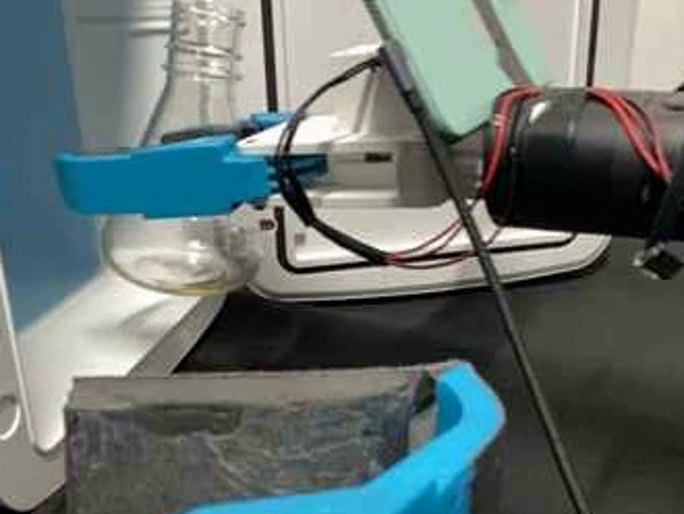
* **the spot at pixel (295,239) depth value (mm):** 599
* **the spot at pixel (666,469) or the spot at pixel (386,336) in front:** spot at pixel (666,469)
* **the spot at pixel (682,297) distance to camera (mm):** 606
* **range the spot at pixel (295,239) to the spot at pixel (486,330) (mm):** 135
* **camera range to the spot at pixel (486,330) (mm):** 572
* **the spot at pixel (411,295) depth from viewpoint (mm):** 625
* **range to the spot at pixel (668,56) (mm):** 688
